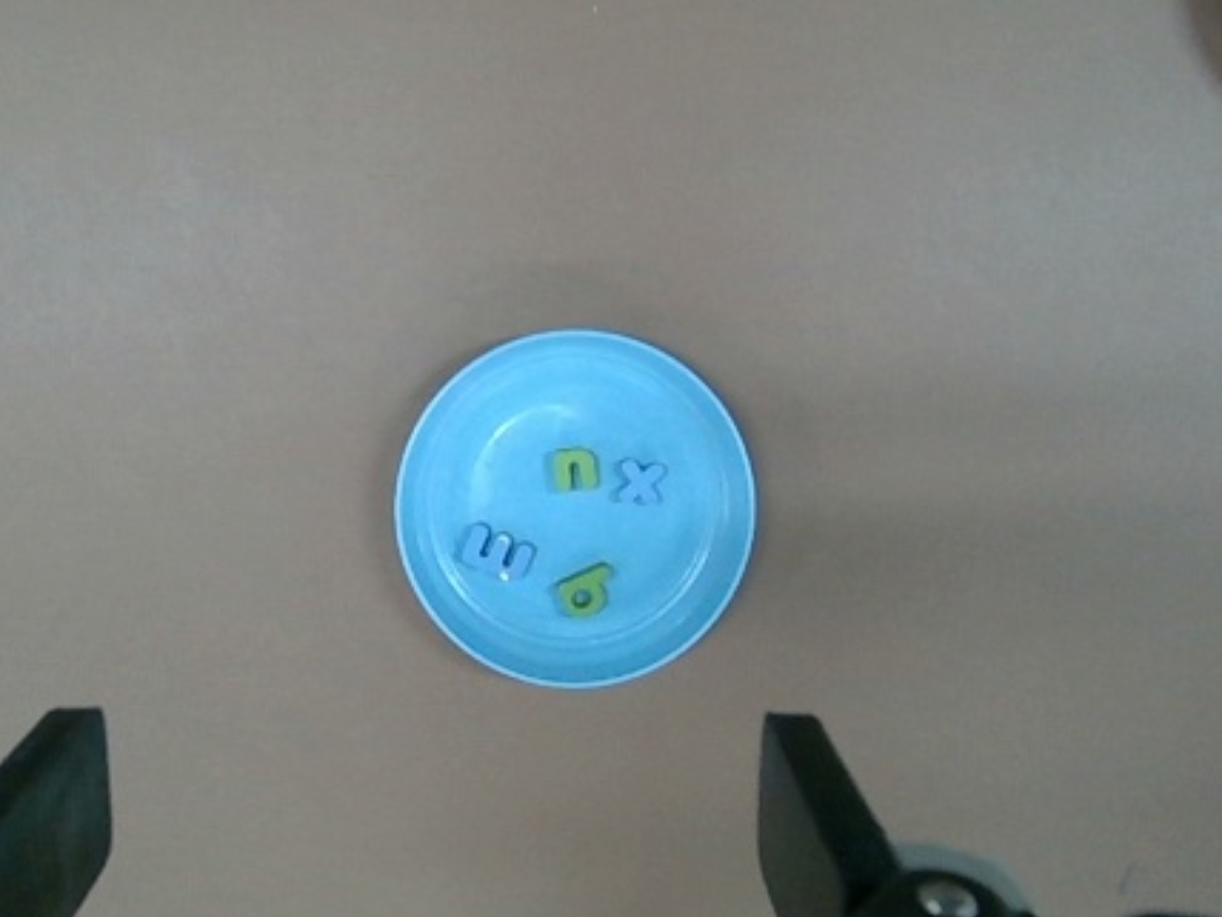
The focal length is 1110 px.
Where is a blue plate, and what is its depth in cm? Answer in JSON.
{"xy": [572, 509], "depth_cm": 63.4}
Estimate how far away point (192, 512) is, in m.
0.64
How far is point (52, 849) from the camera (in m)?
0.13
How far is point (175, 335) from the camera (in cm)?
63.2
